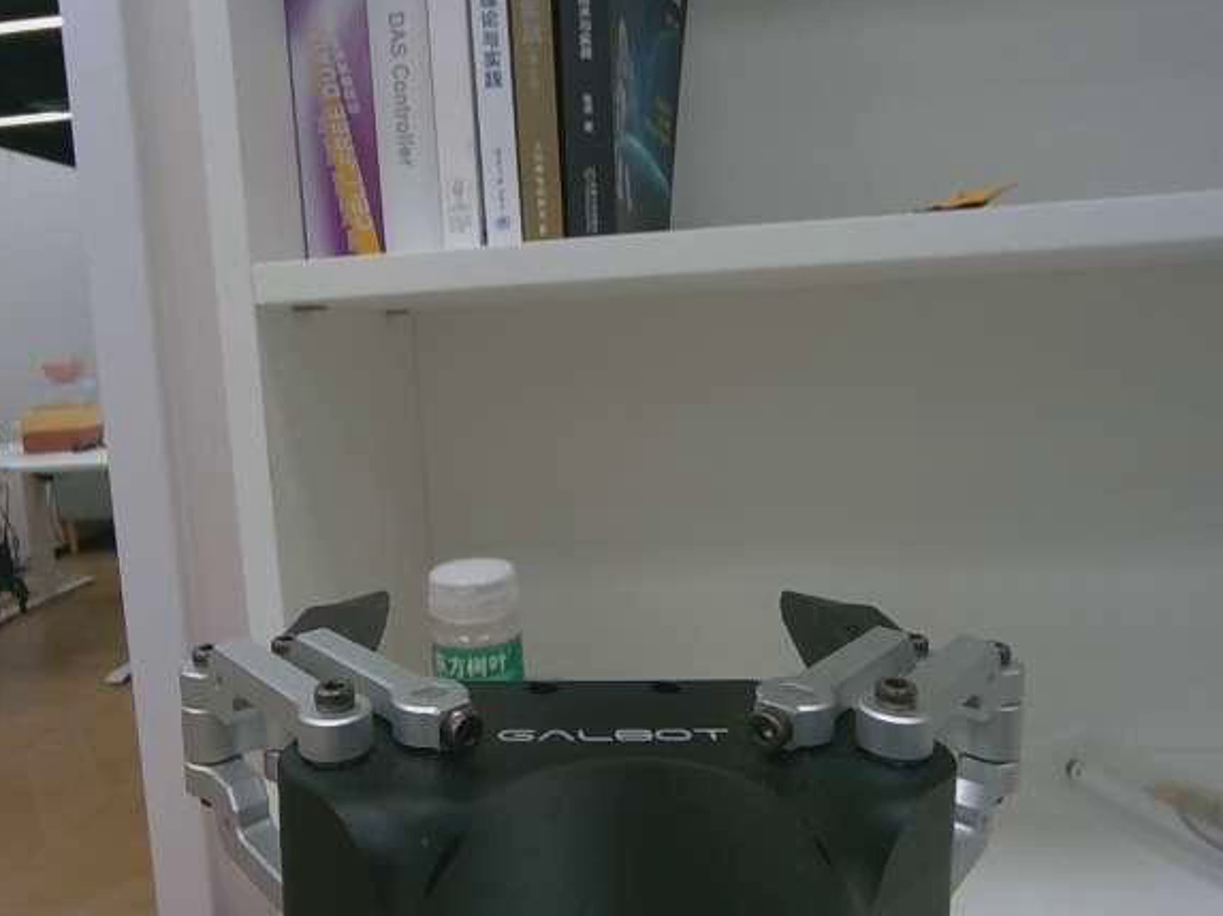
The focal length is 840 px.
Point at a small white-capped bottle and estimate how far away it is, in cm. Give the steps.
Location: (470, 594)
Edge pixels: (431, 622), (518, 618)
Size in the image = √((518 − 431)² + (622 − 618)²) = 87 px
Real size ≈ 3.9 cm
Distance from the camera = focal length × real size ÷ size in the image = 840 × 3.9 ÷ 87 = 37.7 cm
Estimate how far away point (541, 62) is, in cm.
39.8
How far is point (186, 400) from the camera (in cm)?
66.2
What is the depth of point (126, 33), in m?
0.628
